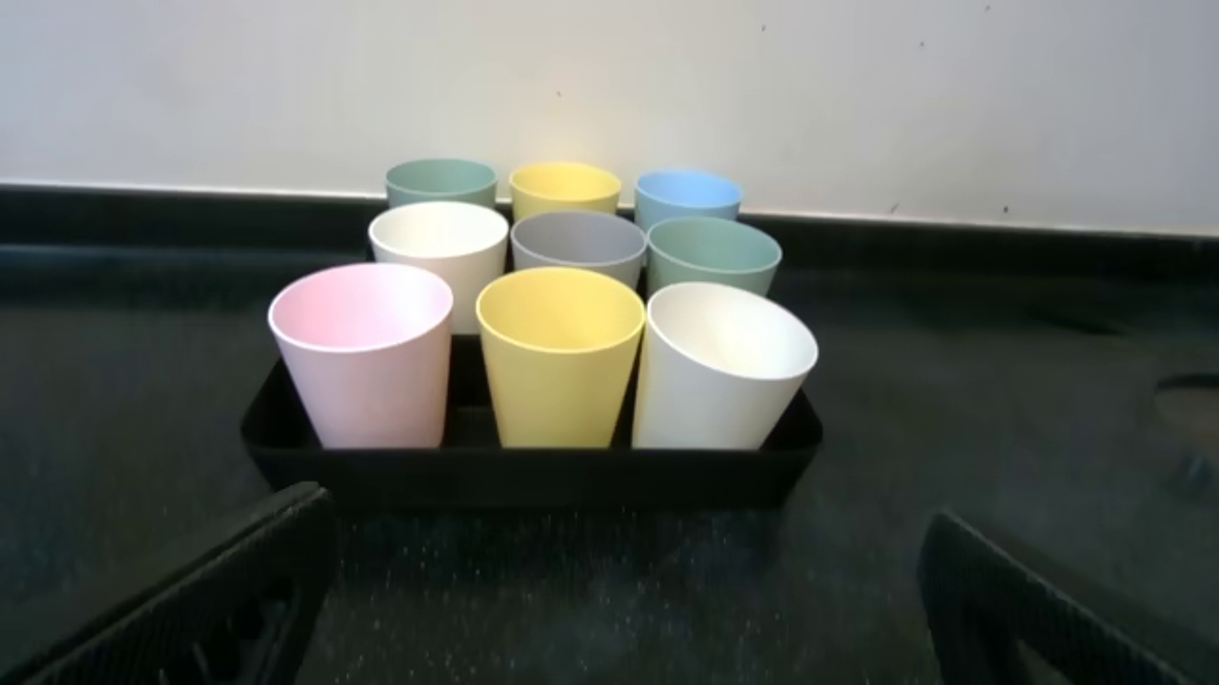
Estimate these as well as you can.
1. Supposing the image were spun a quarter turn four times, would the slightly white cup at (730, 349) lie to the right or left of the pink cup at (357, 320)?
right
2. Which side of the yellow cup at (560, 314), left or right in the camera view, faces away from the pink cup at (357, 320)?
right
